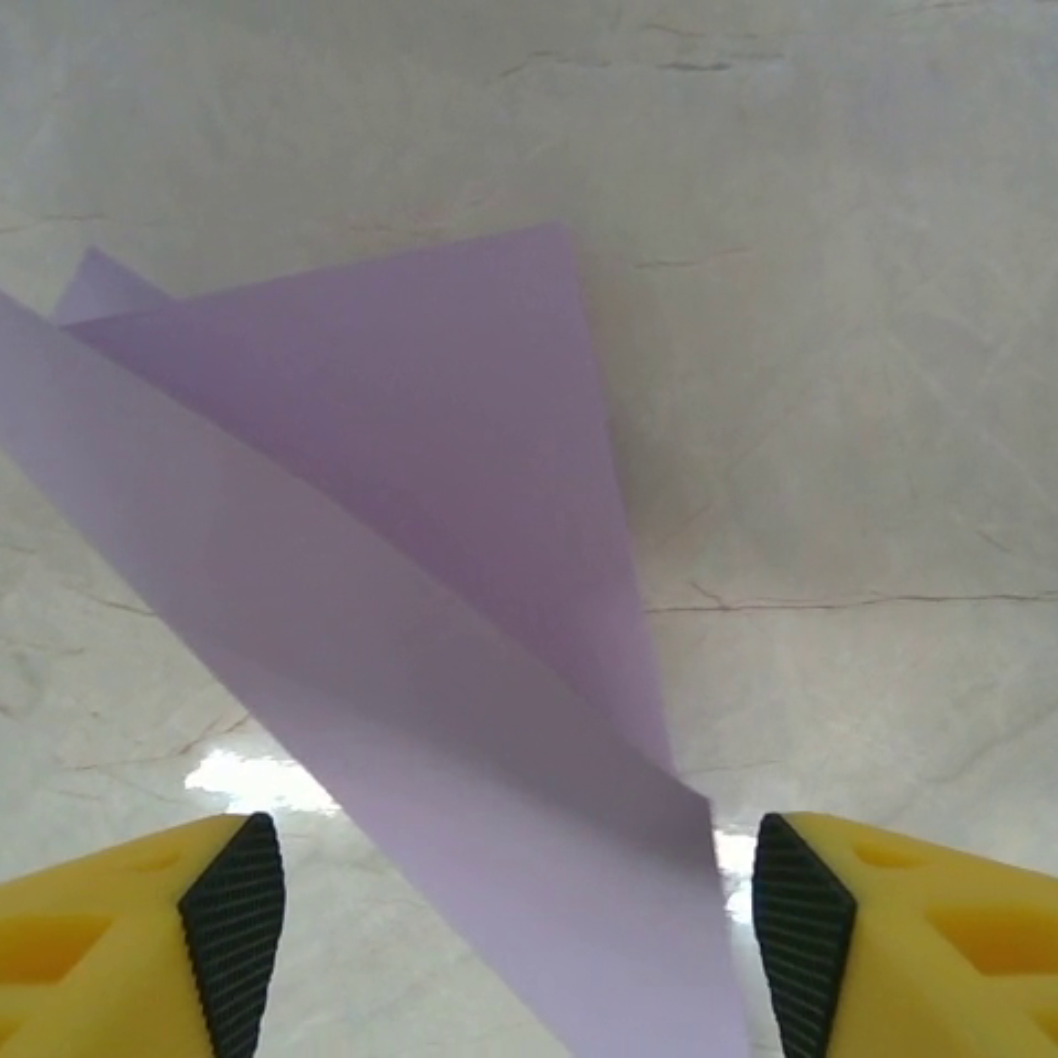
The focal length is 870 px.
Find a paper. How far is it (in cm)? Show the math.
Pixel: (340, 468)
Opposite edges: (261, 717), (600, 398)
Size in the image = sqrt((600 - 261)**2 + (717 - 398)**2) = 465 px
Actual size ~ 7.3 cm
Distance = focal length * actual size / size in the image = 870 * 7.3 / 465 = 13.7 cm
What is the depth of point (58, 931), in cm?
7.1
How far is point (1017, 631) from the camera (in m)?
0.142
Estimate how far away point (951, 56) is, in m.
0.123
